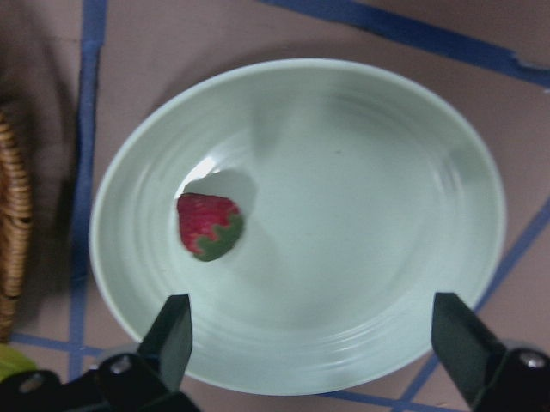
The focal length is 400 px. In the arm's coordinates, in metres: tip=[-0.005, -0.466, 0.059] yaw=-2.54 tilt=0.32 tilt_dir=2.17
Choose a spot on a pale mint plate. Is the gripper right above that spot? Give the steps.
Pale mint plate: pixel (365, 186)
Going straight down, the gripper lands at: (306, 225)
Error right in the image ≈ 0.029 m
Error up in the image ≈ 0.023 m
Image right, in the arm's axes = (cos(yaw), sin(yaw)) = (cos(-2.54), sin(-2.54)) = (-0.824, -0.566)
Image up, in the arm's axes = (-sin(yaw), cos(yaw)) = (0.566, -0.824)
Move = error right × image right + error up × image up = 0.029 × (-0.824, -0.566) + 0.023 × (0.566, -0.824) = (-0.011, -0.035) m
Goal = tip + move = (-0.005, -0.466) + (-0.011, -0.035) = (-0.016, -0.501) m
Distance to move = √((-0.011)² + (-0.035)²) = 0.037 m
Lined up (within 0.02 m)? 0.037 ≥ 0.02, so no
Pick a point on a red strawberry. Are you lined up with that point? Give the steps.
Red strawberry: pixel (210, 219)
Going straight down, the gripper lands at: (306, 225)
Error right in the image ≈ -0.043 m
Error up in the image ≈ 0.019 m
Image right, in the arm's axes = (cos(yaw), sin(yaw)) = (cos(-2.54), sin(-2.54)) = (-0.824, -0.566)
Image up, in the arm's axes = (-sin(yaw), cos(yaw)) = (0.566, -0.824)
Move = error right × image right + error up × image up = -0.043 × (-0.824, -0.566) + 0.019 × (0.566, -0.824) = (0.046, 0.009) m
Goal = tip + move = (-0.005, -0.466) + (0.046, 0.009) = (0.041, -0.457) m
Distance to move = √(0.046² + 0.009²) = 0.047 m
Lined up (within 0.02 m)? 0.047 ≥ 0.02, so no
